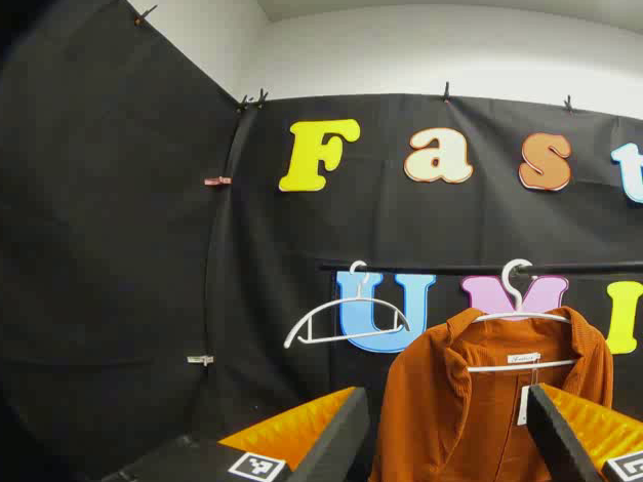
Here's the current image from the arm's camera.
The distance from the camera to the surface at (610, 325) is 751 mm.
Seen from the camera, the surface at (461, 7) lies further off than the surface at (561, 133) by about 510 mm.
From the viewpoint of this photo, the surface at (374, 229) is 1126 mm away.
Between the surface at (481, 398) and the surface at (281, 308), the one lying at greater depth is the surface at (281, 308).
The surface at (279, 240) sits 1227 mm from the camera.
